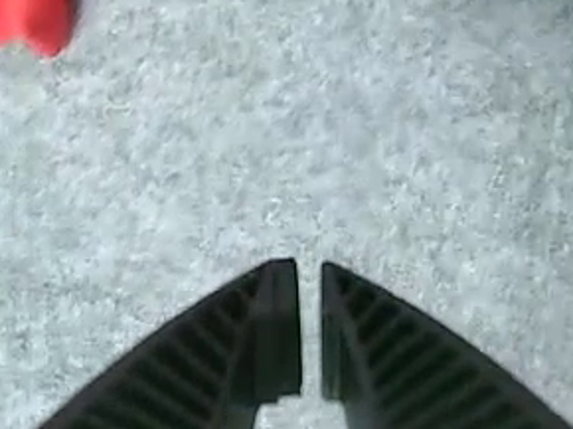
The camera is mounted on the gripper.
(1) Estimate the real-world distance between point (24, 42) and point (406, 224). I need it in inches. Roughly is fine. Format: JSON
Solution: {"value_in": 4}
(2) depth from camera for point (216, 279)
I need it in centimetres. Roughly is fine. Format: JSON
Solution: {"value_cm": 24}
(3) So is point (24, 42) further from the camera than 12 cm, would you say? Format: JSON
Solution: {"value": true}
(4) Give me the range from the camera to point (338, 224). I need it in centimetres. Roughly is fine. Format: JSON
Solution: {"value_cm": 23}
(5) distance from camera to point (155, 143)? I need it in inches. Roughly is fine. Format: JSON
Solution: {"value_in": 9}
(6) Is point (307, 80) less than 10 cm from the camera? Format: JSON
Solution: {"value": false}
